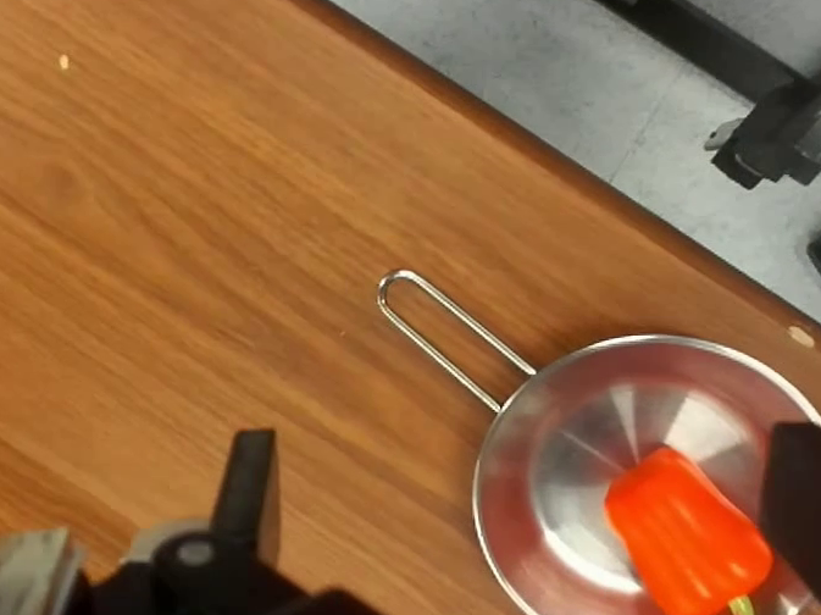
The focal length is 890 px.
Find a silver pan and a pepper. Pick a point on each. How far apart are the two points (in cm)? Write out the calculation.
Silver pan: pixel (649, 391), depth ≈ 35.9 cm
Pepper: pixel (698, 549), depth ≈ 33.5 cm
Difference across the image ≈ 6.0 cm
Depth difference = 35.9 − 33.5 = 2.4 cm
Straight-line distance = √(difference across the image² + depth difference²) = √(6.0² + 2.4²) = 6.5 cm
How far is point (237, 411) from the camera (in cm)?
41.2
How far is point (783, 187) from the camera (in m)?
1.05
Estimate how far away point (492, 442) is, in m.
0.36
